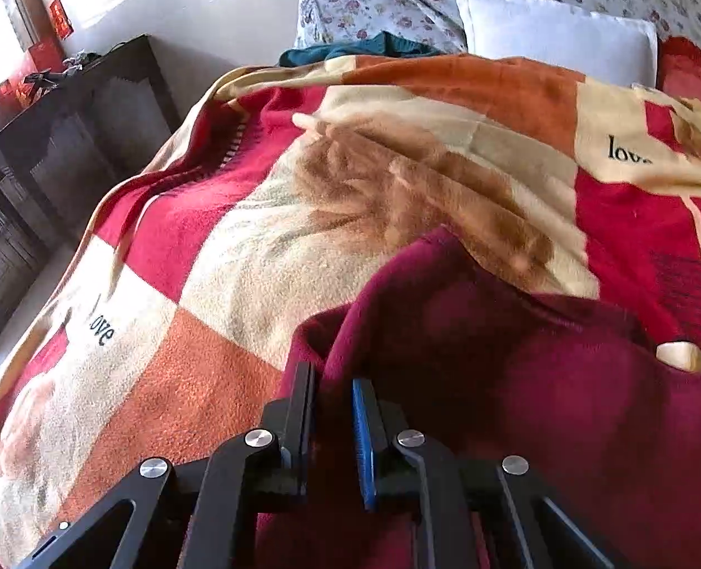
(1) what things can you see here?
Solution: there's a patchwork-patterned blanket, a dark red fleece item, a white pillow, some teal cloth, floral fabric and a dark piece of furniture.
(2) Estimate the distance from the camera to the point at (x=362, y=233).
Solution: 200 mm
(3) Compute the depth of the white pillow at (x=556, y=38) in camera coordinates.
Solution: 384 mm
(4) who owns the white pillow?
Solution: i can't tell who owns the pillow from a photo.
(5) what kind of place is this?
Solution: a bedroom, looking over a bed
